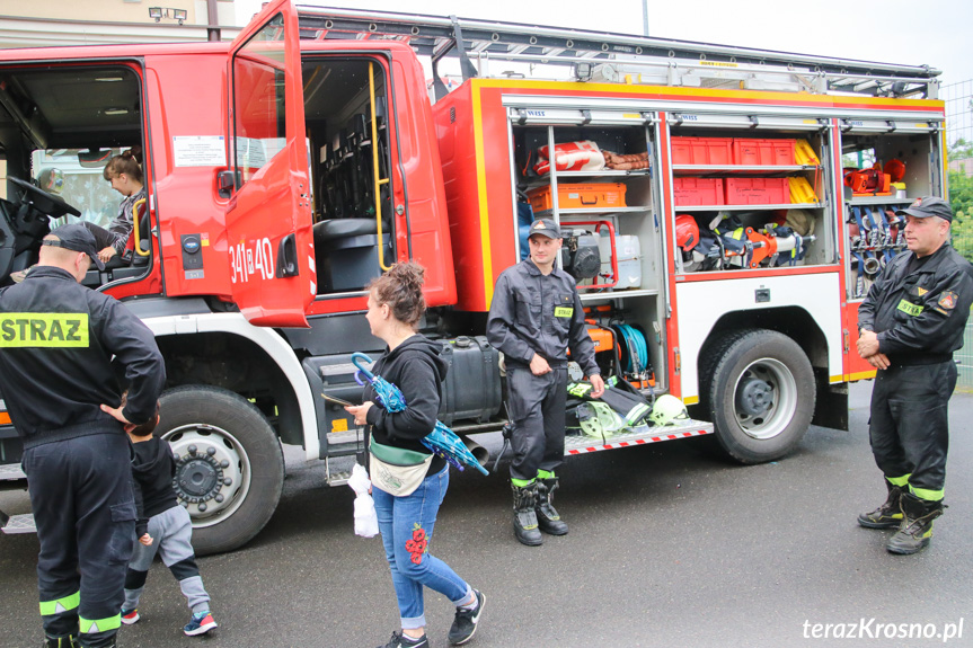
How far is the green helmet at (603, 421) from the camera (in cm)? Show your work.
Endpoints: (578, 419), (623, 419)
Real size ~ 30.0 cm
Size in the image = 623 - 578 = 45 px
Focal length ~ 760 px
Depth = focal length * real size / size in the image = 760 * 30.0 / 45 = 506.7 cm
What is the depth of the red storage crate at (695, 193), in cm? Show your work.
Endpoints: (674, 191), (723, 191)
Real size ~ 37.4 cm
Size in the image = 723 - 674 = 49 px
Depth = focal length * real size / size in the image = 760 * 37.4 / 49 = 580.1 cm
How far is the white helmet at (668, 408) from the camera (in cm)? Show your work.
Endpoints: (649, 416), (689, 416)
Real size ~ 27.2 cm
Size in the image = 689 - 649 = 40 px
Depth = focal length * real size / size in the image = 760 * 27.2 / 40 = 516.8 cm
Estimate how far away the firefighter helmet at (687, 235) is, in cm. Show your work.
Endpoints: (686, 214), (686, 251)
Real size ~ 27.4 cm
Size in the image = 251 - 214 = 37 px
Depth = focal length * real size / size in the image = 760 * 27.4 / 37 = 562.8 cm
